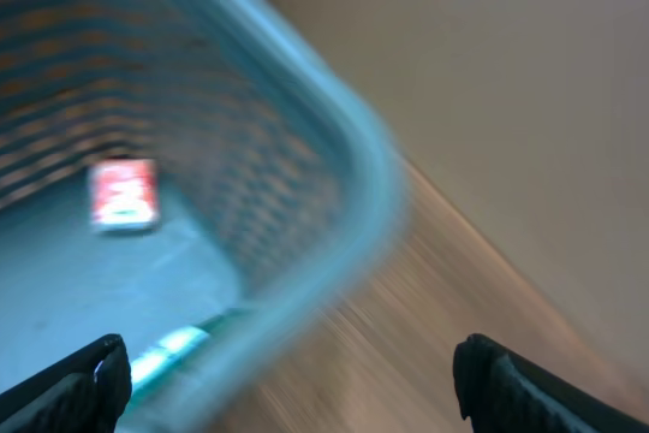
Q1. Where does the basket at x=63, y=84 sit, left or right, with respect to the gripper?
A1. left

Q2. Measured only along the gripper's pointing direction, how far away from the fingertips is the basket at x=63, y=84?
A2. 26.6cm

